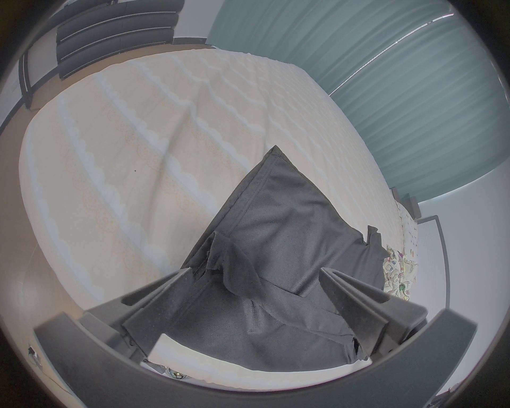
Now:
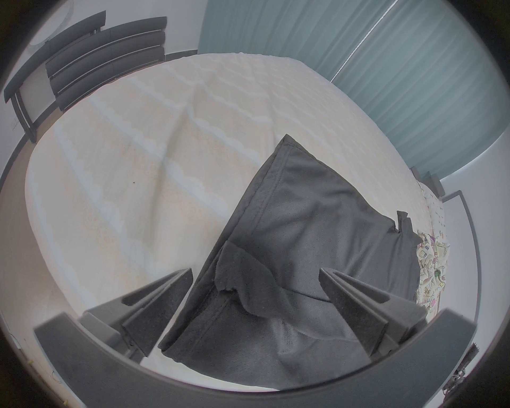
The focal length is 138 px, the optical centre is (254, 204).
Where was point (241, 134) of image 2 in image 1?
[235, 139]
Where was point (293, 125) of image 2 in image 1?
[283, 136]
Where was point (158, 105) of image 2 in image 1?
[163, 97]
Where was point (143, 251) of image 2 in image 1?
[140, 234]
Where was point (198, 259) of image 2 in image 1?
[187, 244]
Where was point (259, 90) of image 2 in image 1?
[258, 97]
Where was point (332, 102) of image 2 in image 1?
[325, 117]
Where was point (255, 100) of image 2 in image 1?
[253, 107]
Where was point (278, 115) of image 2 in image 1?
[272, 125]
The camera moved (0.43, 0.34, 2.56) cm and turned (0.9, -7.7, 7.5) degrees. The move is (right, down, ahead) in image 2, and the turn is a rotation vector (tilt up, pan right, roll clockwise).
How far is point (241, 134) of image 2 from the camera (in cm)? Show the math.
Same point in image 1: (235, 139)
Lens distortion: too large to triangulate
Depth ≈ 17.6 cm
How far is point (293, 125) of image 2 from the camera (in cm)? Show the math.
Same point in image 1: (283, 136)
Lens distortion: too large to triangulate
Depth ≈ 23.0 cm
